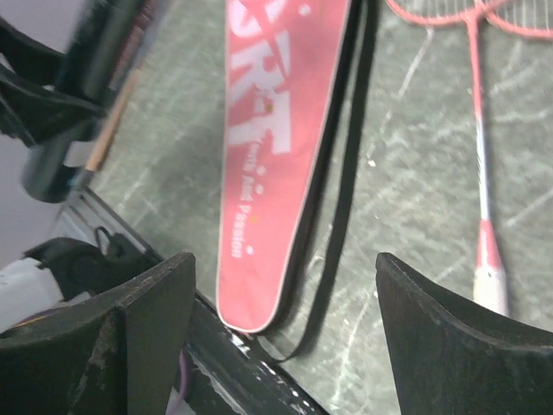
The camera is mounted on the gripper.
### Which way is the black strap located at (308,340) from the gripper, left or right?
right

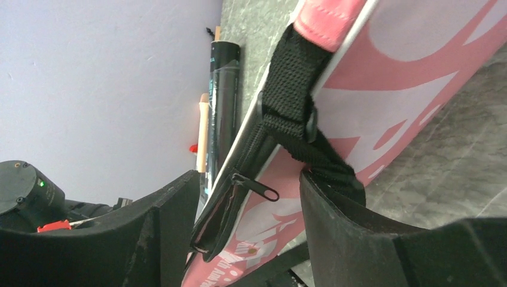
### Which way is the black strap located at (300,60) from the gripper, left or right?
right

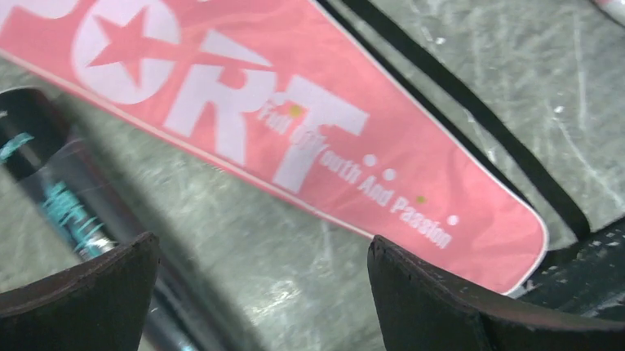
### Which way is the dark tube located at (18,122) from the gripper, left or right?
left

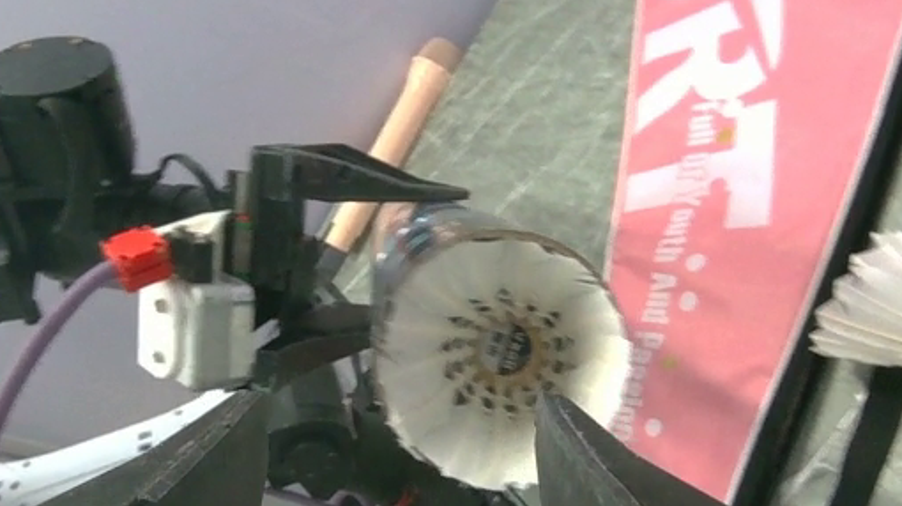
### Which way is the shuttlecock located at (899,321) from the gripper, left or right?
right

